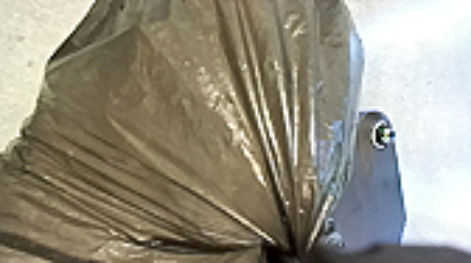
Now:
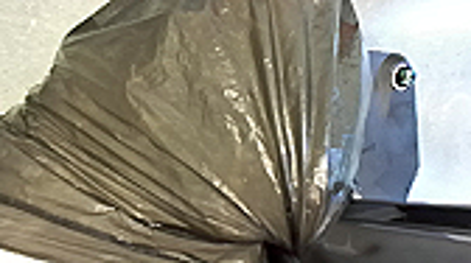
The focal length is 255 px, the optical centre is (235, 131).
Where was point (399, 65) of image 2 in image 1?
[379, 122]
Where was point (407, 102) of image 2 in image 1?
[389, 159]
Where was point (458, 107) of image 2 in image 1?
[434, 134]
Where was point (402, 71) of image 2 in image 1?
[381, 129]
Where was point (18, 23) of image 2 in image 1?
out of view
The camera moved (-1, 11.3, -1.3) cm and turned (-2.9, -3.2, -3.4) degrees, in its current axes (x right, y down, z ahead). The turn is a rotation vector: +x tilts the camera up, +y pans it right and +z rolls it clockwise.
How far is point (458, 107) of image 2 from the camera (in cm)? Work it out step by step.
In image 1: (434, 134)
Lens distortion: small
With the camera's turn undone = (434, 134) rotated by (2.9, 3.2, 3.4) degrees = (458, 134)
Disparity in y = 134 − 107 = 27 px
Pixels from centre = 134 − 131 = 3 px
Depth = (focal length × move down − pixels from centre × move ahead) / disparity = (255 × 11.3 − 3 × (-1.3)) / 27 = (2881.5 − (-3.9)) / 27 = 2885.4 / 27 = 106.9 cm
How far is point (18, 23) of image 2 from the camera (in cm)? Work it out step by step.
In image 1: out of view, so can't triangulate
Estimated depth ≈ 55.1 cm
